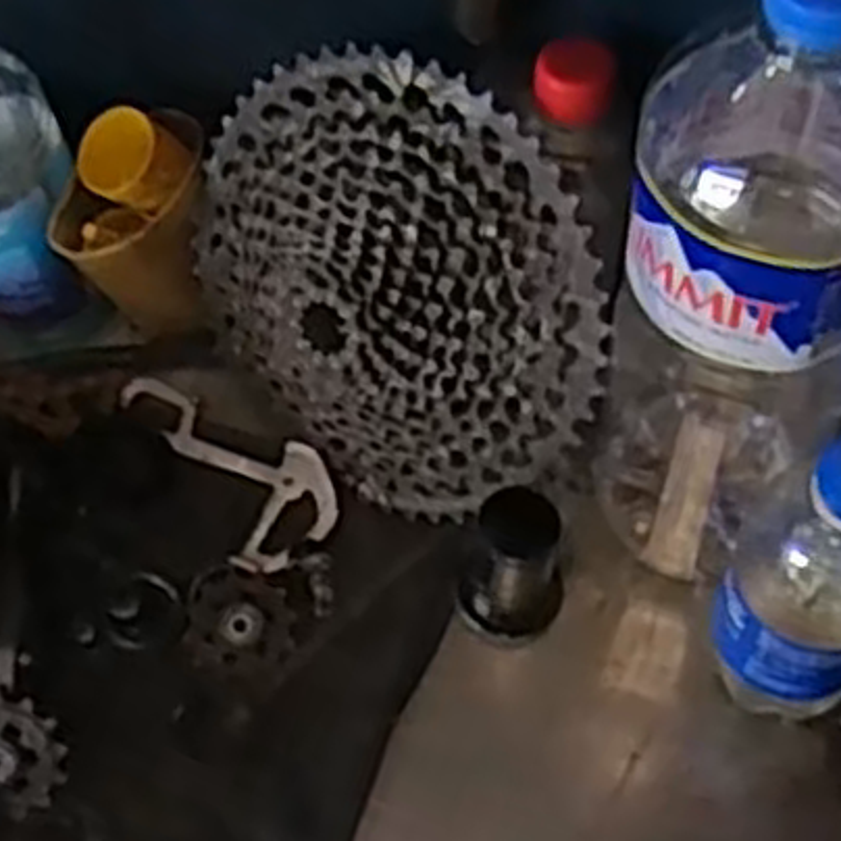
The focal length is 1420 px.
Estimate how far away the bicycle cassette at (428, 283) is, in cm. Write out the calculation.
Opposite edges: (403, 51), (403, 515)
Physical span ≈ 18.5 cm
Span in the image = 515 − 51 = 464 px
Distance = focal length × physical span / span in the image = 1420 × 18.5 / 464 = 56.6 cm
